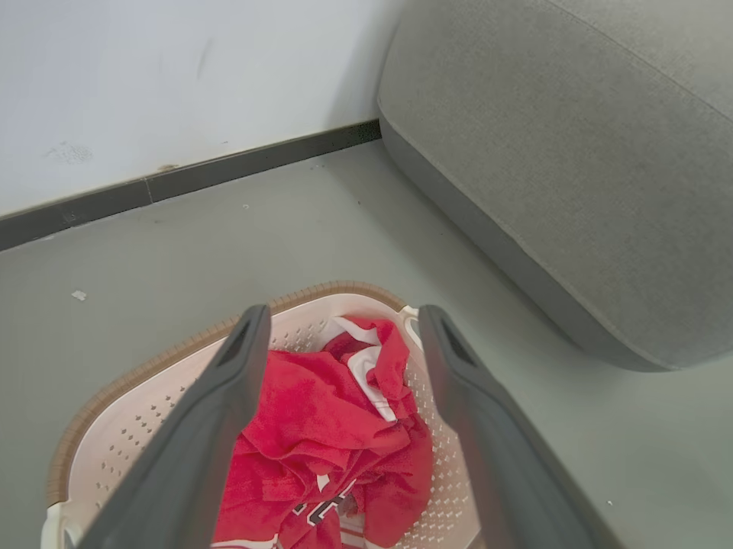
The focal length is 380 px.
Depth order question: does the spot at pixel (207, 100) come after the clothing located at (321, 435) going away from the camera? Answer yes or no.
Yes.
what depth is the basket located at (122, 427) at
26.5 cm.
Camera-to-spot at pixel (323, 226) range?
57.5 cm.
